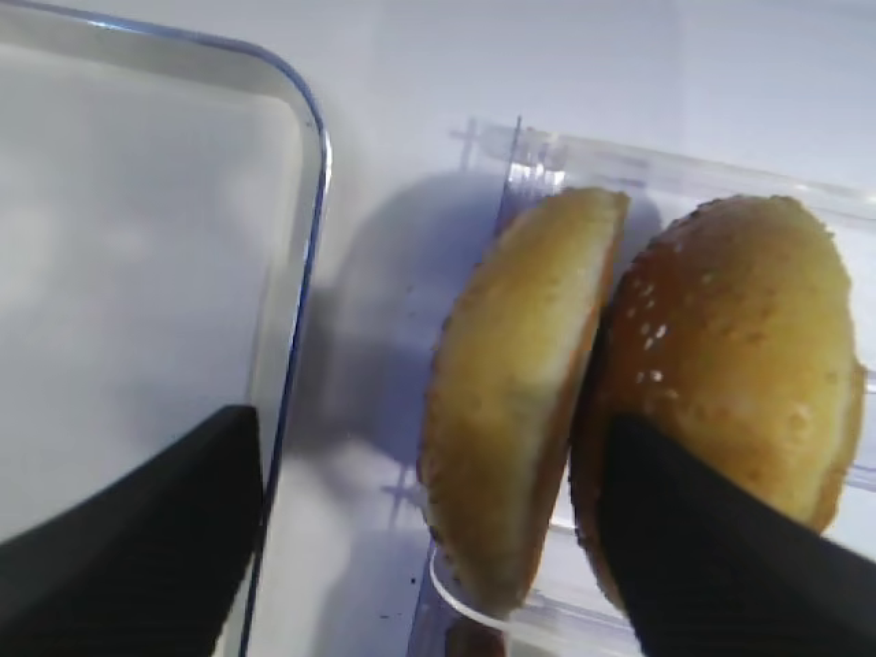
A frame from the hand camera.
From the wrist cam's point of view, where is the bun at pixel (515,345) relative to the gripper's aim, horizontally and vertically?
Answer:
right: 0.5 in, then up: 0.8 in
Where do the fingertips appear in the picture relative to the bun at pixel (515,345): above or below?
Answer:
below
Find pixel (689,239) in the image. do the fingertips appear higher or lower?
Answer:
lower
